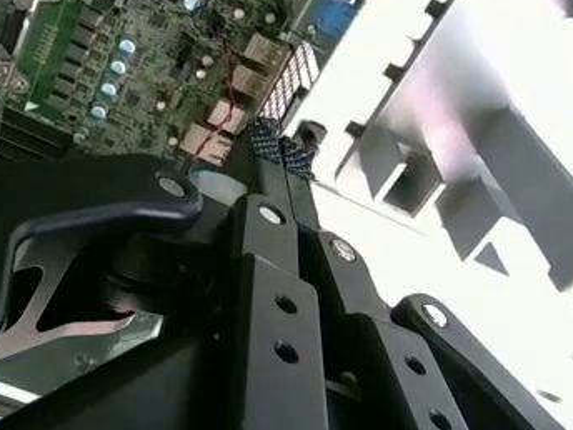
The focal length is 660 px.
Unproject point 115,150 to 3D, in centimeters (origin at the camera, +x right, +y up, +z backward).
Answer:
(-9.8, 3.7, -37.1)

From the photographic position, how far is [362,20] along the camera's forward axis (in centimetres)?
19.1

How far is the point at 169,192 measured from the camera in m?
0.111

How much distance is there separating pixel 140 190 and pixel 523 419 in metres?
0.068

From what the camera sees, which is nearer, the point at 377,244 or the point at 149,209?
the point at 149,209

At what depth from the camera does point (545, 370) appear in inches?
20.09

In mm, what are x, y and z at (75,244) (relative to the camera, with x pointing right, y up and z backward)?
(-31, -4, -94)

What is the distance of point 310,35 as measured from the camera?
23.3cm

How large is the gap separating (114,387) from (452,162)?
357mm

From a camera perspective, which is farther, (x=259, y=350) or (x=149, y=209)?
(x=149, y=209)

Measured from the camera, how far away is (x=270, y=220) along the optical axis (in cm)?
12.2

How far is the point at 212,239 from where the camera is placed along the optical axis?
11.2 cm

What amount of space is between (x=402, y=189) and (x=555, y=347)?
0.200 metres

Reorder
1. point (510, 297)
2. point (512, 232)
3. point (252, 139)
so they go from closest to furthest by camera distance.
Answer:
point (252, 139) → point (512, 232) → point (510, 297)

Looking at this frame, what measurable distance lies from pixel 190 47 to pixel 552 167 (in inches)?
7.42

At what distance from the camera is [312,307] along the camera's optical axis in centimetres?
9.7

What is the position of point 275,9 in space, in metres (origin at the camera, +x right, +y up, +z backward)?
(-0.006, 0.104, -0.334)

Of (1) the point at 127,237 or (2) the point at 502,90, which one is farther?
(2) the point at 502,90

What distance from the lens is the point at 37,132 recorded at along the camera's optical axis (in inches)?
14.10

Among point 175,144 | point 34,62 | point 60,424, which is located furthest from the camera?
point 175,144

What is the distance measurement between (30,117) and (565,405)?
0.445 metres

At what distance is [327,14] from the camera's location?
0.731 feet

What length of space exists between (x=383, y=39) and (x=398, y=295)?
296 mm
